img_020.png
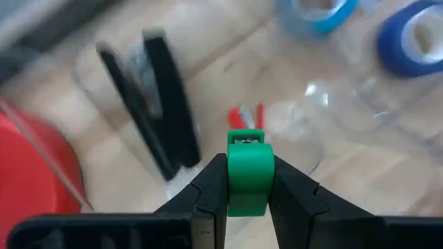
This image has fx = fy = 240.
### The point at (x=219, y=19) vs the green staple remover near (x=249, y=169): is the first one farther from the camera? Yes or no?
yes

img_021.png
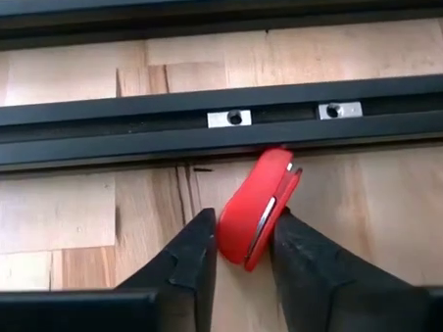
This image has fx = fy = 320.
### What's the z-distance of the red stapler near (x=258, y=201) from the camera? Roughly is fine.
0.10 m

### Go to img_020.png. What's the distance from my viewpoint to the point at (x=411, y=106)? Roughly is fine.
0.22 m

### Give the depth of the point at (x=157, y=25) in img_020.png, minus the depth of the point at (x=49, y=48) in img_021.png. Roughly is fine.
0.09 m

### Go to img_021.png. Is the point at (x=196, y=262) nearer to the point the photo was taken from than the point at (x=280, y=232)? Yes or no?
yes

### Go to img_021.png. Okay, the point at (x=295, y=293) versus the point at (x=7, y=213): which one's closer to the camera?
the point at (x=295, y=293)

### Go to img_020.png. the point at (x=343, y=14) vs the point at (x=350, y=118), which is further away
the point at (x=350, y=118)

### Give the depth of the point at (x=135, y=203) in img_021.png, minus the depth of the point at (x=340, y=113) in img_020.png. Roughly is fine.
-0.11 m

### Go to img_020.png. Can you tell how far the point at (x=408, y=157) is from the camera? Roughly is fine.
0.22 m

